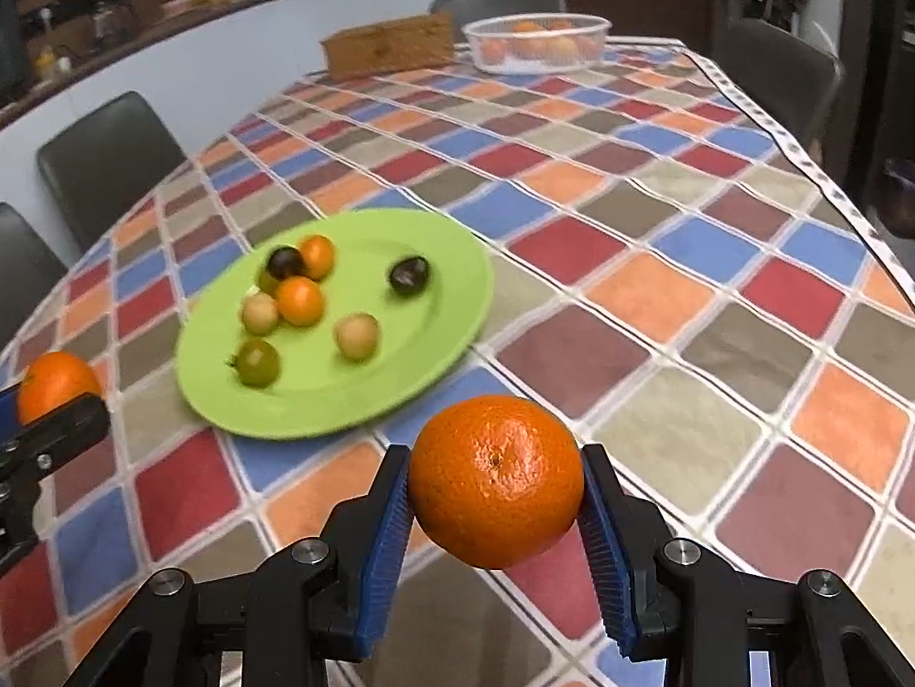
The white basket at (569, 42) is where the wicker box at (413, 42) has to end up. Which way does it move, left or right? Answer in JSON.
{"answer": "right"}
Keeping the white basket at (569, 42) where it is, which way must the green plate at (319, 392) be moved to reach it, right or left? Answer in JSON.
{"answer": "right"}
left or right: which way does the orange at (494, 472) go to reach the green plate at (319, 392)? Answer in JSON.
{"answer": "left"}
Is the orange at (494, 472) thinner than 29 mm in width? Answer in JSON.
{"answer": false}
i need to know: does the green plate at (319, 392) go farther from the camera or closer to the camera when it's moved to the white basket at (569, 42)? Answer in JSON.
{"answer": "farther"}
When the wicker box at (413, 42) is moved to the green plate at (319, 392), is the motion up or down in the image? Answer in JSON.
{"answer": "down"}
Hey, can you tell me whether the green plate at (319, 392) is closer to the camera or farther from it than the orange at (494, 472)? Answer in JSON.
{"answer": "farther"}
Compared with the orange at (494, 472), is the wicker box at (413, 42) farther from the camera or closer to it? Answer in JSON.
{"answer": "farther"}
